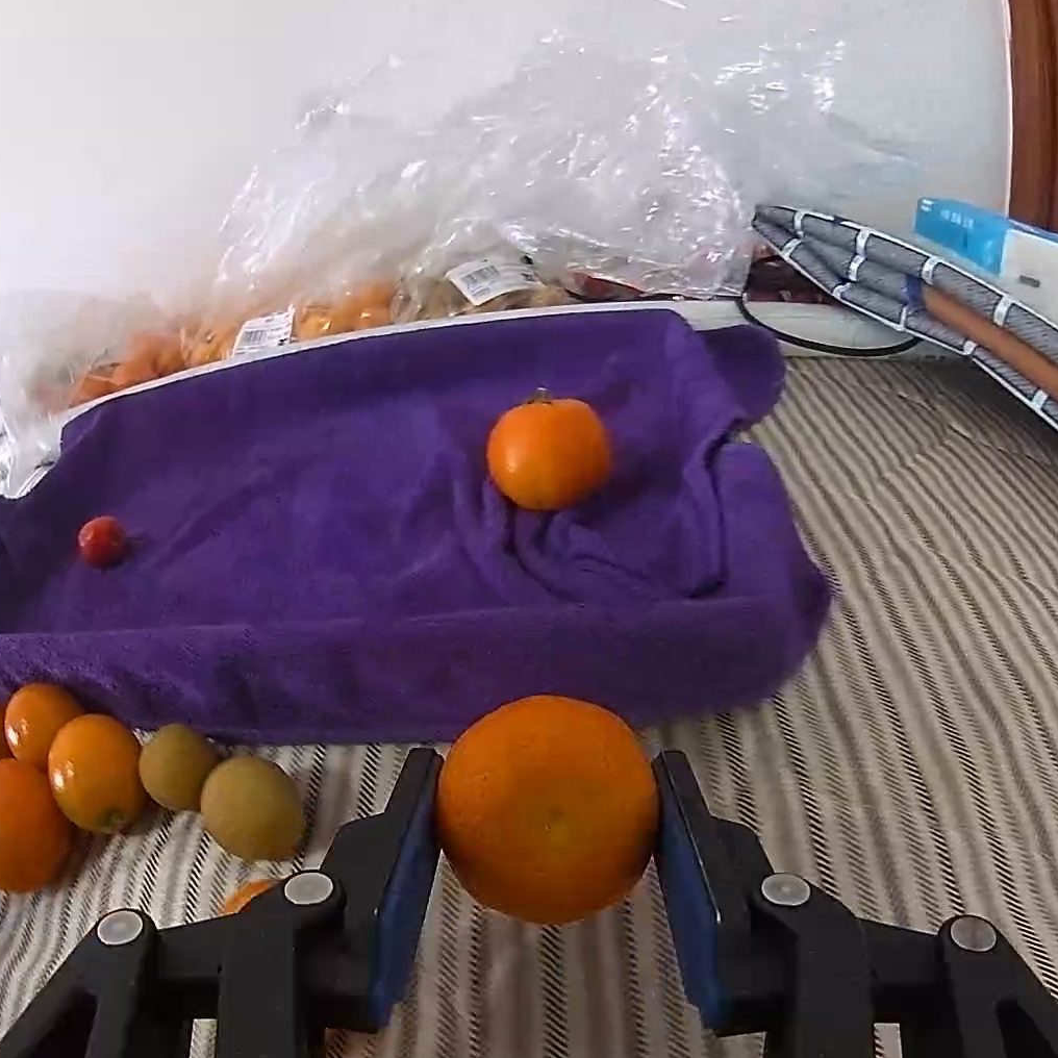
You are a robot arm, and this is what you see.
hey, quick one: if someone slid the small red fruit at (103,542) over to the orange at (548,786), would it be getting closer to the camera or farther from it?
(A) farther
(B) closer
(B) closer
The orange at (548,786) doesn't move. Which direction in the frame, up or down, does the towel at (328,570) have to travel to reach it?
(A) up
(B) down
(B) down
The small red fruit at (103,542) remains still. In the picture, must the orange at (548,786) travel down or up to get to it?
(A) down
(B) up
(B) up
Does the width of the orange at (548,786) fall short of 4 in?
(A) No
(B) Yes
(B) Yes
